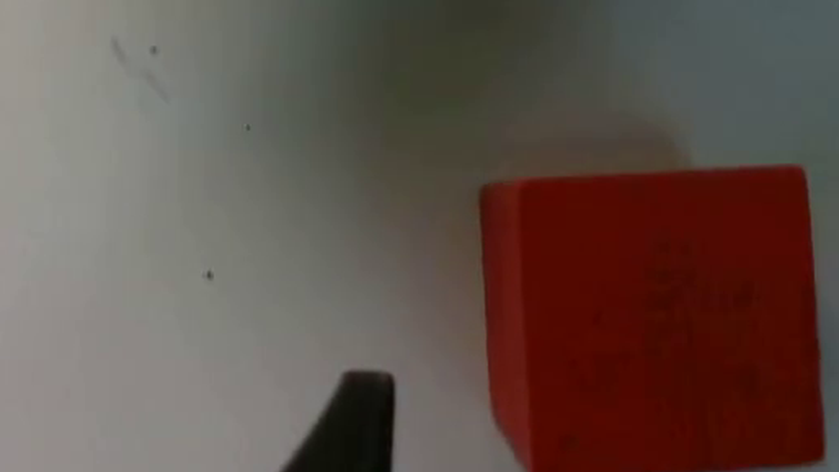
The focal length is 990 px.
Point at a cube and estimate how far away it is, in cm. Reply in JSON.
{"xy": [652, 322], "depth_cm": 16.2}
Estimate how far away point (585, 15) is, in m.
0.21
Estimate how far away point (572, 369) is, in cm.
16.1
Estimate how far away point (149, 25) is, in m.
0.20
